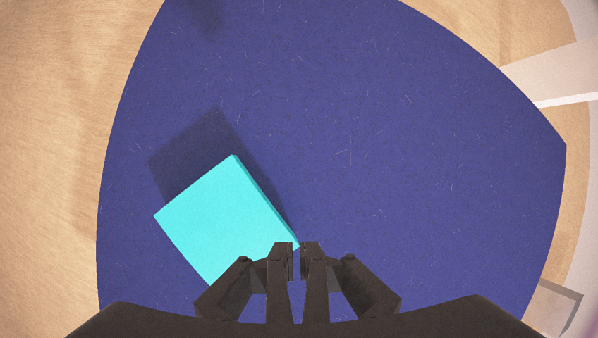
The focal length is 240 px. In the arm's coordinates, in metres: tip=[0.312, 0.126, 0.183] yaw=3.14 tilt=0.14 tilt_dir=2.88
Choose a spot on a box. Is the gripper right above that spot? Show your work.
Box: pixel (223, 220)
Spot straight below the gripper: (278, 205)
Error right in the picture: about -0.062 m
Error up in the picture: about -0.007 m
Picture right, in the arm's axes = (cos(yaw), sin(yaw)) = (cos(3.14), sin(3.14)) = (-1.000, 0.002)
Picture up, in the arm's axes = (-sin(yaw), cos(yaw)) = (-0.002, -1.000)
Move = error right * picture right + error up * picture up = -0.062 * (-1.000, 0.002) + (-0.007) * (-0.002, -1.000) = (0.062, 0.007) m
New position = tip + move = (0.312, 0.126) + (0.062, 0.007) = (0.374, 0.133) m
Distance to move = sqrt(0.062^2 + 0.007^2) = 0.062 m
Lined up (within 0.02 m)? 0.062 >= 0.02, so no
